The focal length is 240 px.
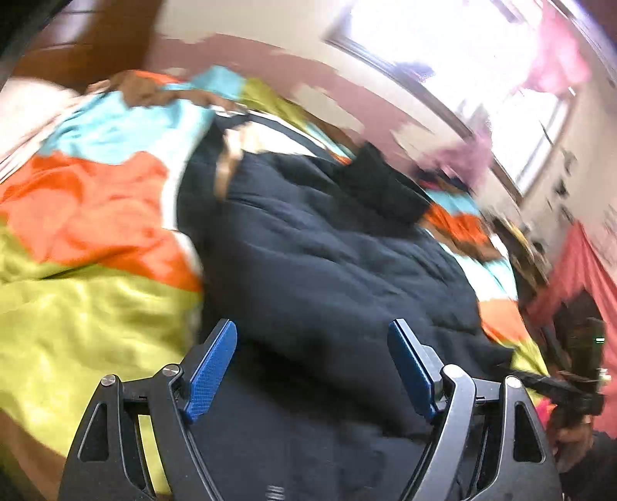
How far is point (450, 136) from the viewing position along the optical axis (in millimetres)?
1046

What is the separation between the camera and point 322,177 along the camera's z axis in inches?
15.57

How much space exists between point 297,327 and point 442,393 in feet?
0.40

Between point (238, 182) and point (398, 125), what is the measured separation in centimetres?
111.6

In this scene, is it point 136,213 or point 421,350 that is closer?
point 421,350

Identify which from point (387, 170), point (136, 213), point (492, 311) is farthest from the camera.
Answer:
point (492, 311)

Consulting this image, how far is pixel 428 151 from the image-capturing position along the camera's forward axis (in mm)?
1115

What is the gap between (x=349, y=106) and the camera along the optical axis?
98.5 cm

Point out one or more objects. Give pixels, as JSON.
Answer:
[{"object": "multicoloured bedspread", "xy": [89, 215]}]

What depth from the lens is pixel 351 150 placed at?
2.845 feet

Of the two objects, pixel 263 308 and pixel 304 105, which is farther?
pixel 304 105

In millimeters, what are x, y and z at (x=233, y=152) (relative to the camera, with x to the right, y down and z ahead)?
(-123, -174, 342)

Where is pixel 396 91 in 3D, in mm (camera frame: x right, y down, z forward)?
(446, -849, 919)

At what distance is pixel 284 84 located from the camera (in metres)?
0.90

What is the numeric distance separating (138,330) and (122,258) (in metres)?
0.08

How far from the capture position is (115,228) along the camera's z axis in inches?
7.21

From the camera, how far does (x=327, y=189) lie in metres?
0.40

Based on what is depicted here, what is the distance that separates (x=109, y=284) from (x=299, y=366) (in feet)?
0.60
